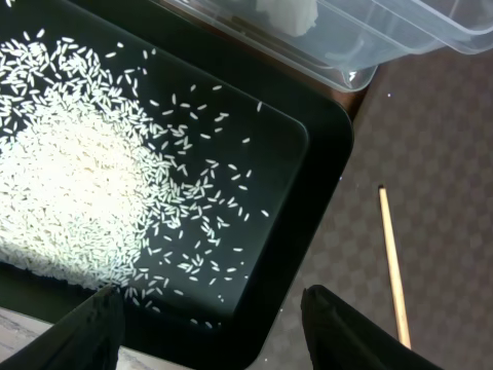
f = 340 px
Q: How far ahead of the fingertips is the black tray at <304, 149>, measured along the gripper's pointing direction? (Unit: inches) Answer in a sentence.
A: Only counting the approach direction, the black tray at <304, 149> is forward of the fingertip plane by 6.3 in.
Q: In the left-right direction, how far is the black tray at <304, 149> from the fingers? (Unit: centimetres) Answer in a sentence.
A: Compared with the fingertips, the black tray at <304, 149> sits off to the side by 7.0 cm to the right.
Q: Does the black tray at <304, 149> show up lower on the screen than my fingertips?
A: No.
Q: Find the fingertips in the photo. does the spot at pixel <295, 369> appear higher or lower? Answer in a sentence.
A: In the photo, the spot at pixel <295, 369> appears lower than the fingertips.
